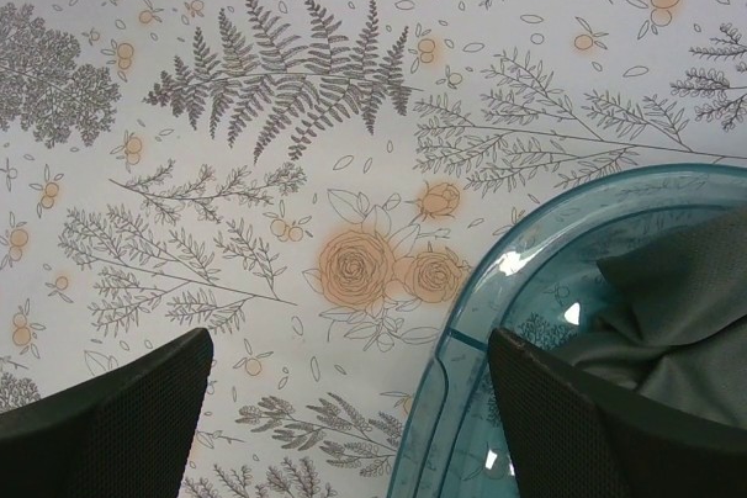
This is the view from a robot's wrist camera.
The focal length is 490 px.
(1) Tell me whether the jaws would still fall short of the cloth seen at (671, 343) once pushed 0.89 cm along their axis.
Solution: yep
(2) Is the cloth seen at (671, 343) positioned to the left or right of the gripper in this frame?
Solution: My answer: right.
